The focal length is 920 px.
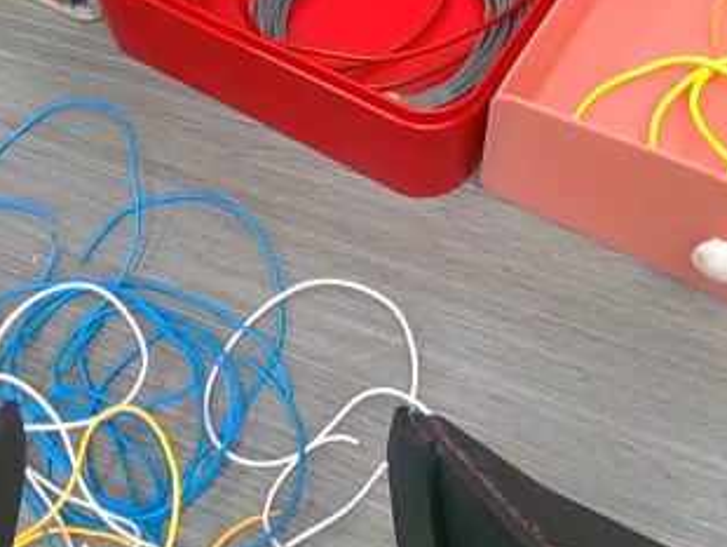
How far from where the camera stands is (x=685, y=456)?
1.115 ft

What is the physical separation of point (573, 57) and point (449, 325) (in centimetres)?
13.0

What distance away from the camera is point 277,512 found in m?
0.331

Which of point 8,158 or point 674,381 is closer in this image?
point 674,381

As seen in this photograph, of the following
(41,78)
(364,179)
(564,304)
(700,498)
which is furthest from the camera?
(41,78)

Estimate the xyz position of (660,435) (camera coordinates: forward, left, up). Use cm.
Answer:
(34.3, -10.4, -5.8)

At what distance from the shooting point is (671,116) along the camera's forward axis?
39.2cm

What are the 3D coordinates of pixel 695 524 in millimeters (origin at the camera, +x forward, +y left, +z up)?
(330, -113, -87)

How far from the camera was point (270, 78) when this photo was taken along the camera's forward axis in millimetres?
361

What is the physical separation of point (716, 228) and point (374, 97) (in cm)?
12.4

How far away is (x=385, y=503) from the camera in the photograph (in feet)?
1.096

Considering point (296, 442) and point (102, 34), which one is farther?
point (102, 34)

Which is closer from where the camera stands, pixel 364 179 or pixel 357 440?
pixel 357 440

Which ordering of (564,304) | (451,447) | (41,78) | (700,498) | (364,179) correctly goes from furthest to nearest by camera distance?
(41,78)
(364,179)
(564,304)
(700,498)
(451,447)

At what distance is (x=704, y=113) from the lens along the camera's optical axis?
0.391 meters

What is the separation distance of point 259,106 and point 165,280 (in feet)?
0.272

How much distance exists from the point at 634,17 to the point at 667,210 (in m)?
0.115

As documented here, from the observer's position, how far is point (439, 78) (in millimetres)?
401

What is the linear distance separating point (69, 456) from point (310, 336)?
10.5cm

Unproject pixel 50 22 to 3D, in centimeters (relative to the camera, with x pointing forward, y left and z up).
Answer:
(42.6, 14.8, 11.9)

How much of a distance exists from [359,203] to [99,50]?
0.145m

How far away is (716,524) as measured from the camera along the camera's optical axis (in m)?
0.330

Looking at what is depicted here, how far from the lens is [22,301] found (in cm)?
36.9
